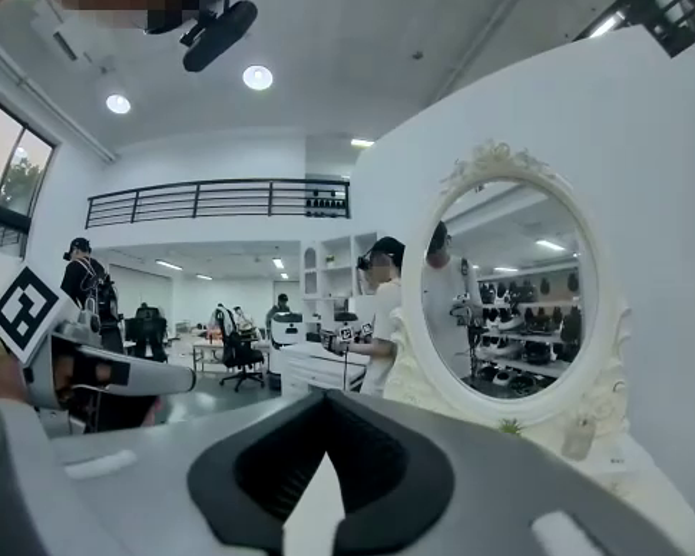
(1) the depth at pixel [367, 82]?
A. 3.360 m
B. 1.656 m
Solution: A
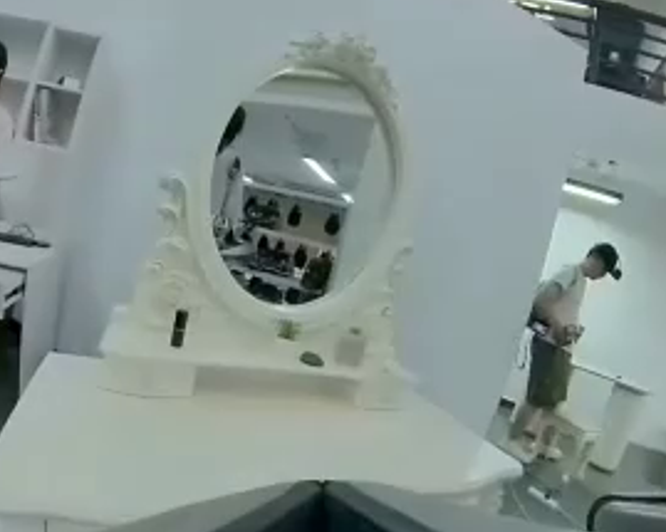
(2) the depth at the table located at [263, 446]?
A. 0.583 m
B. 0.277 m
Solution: A
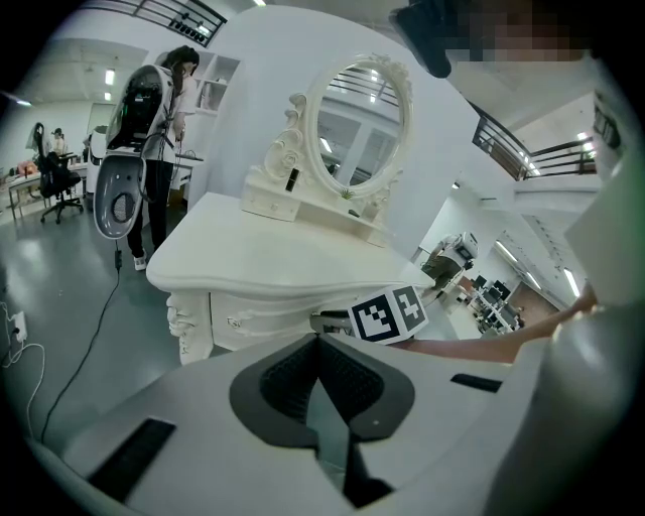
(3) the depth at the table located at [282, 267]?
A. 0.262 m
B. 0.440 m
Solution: A
